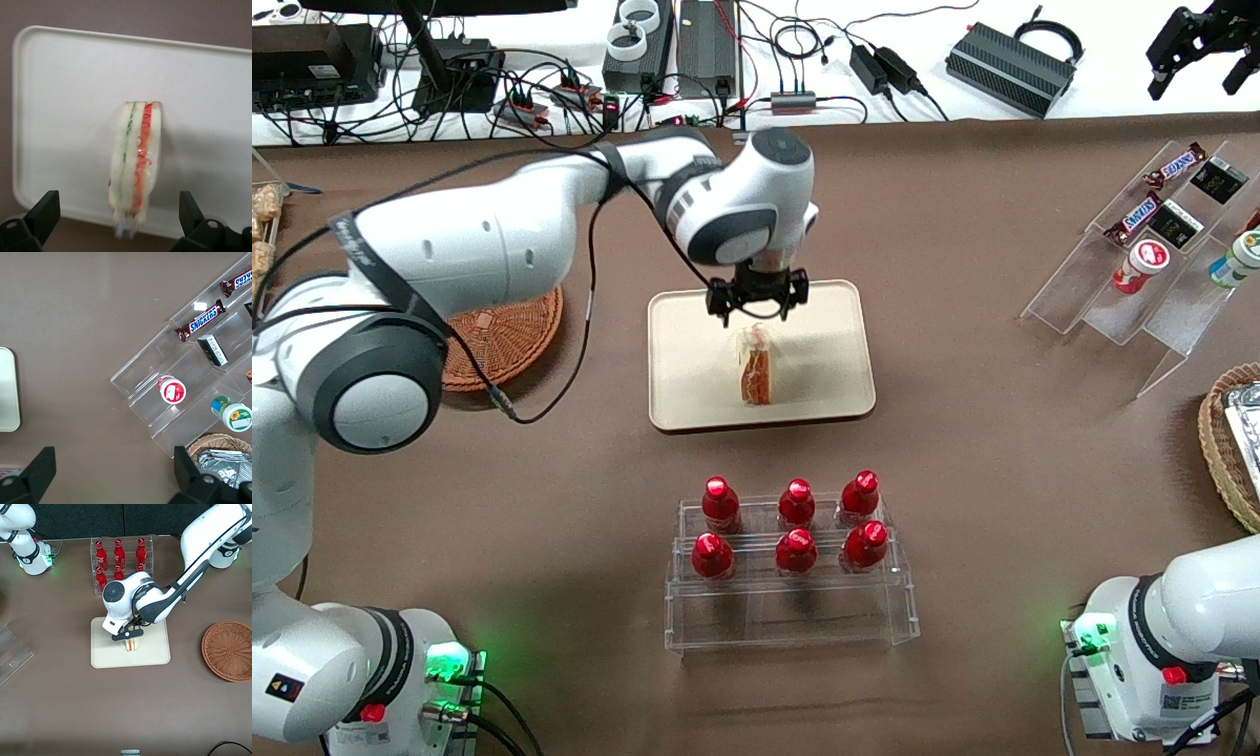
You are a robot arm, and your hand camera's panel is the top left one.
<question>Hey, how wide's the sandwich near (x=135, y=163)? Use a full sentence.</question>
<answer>Side to side, the width of the sandwich near (x=135, y=163) is about 2.0 inches.</answer>
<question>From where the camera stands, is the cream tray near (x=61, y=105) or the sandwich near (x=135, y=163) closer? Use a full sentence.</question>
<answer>Weighing the cream tray near (x=61, y=105) against the sandwich near (x=135, y=163) for camera distance, the nearer is the sandwich.</answer>
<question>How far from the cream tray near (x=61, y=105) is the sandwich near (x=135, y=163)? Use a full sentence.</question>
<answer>The straight-line distance between the sandwich near (x=135, y=163) and the cream tray near (x=61, y=105) is 5.7 inches.</answer>
